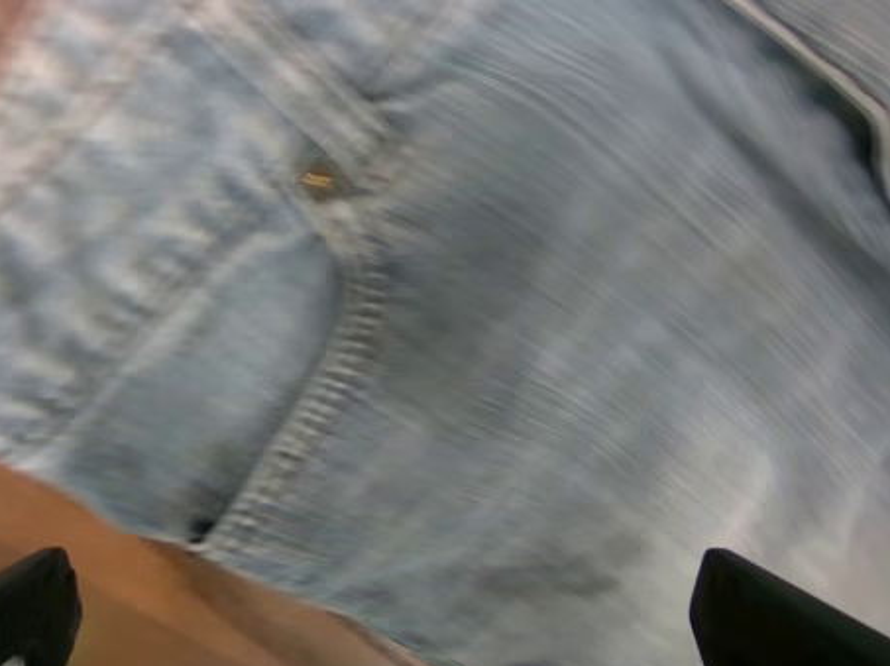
What's the approach-axis offset to the jeans near (474,301) from the fingertips? Reply in plain English.
Answer: Only counting the approach direction, the jeans near (474,301) is forward of the fingertip plane by 3.5 inches.
Do you need to move left to be aligned with the jeans near (474,301)?
Answer: No.
Vertically, in the tool's frame, how far is it from the tool tip's line to the jeans near (474,301)? Reply in plain English.
Answer: From the hand camera's perspective, the jeans near (474,301) is offset from the gripper centerline by 0.4 inches up.
